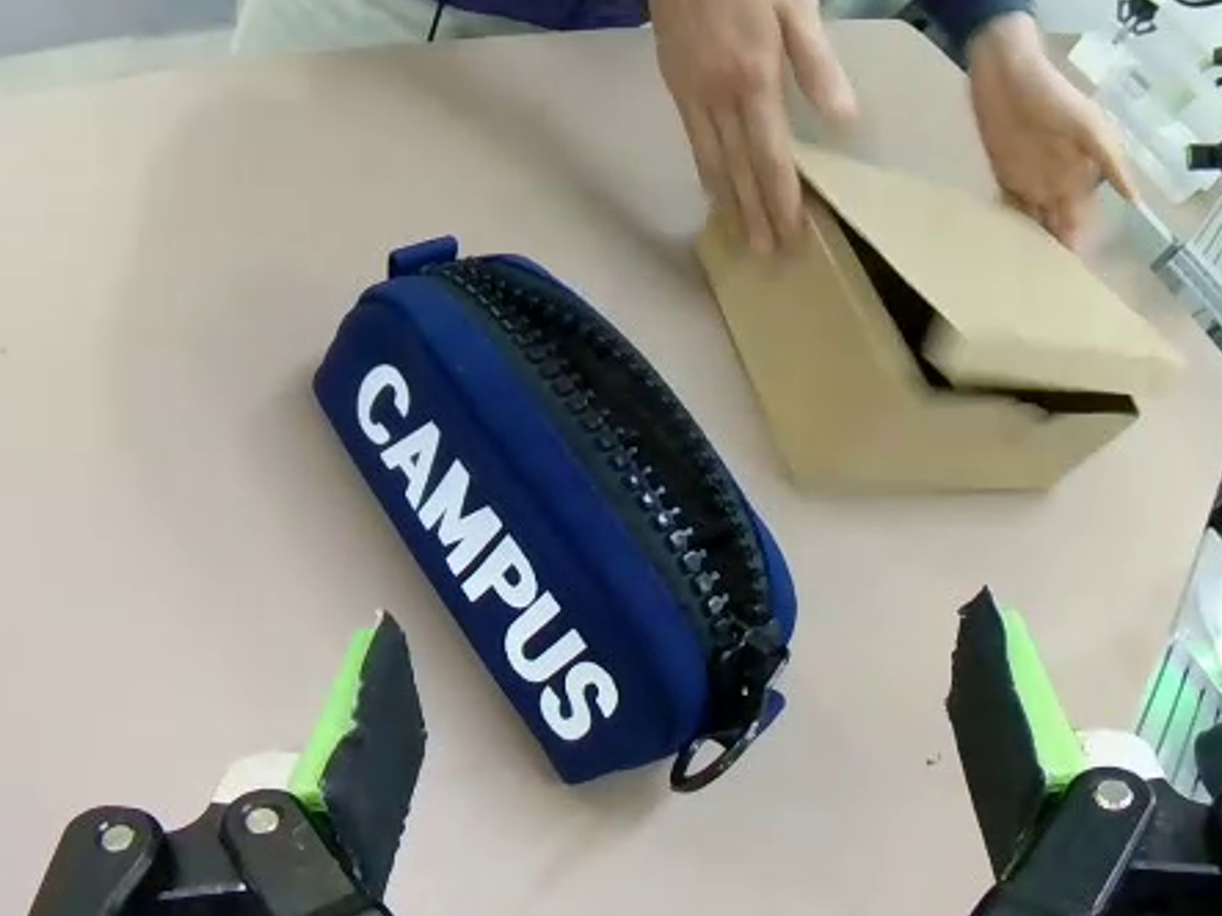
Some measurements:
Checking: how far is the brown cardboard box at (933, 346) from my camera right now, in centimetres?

~46 cm.

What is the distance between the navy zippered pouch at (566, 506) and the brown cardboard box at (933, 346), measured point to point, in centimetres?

~22 cm.

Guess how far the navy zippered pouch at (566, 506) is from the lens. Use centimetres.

~32 cm.

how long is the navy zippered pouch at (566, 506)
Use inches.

~9 in.

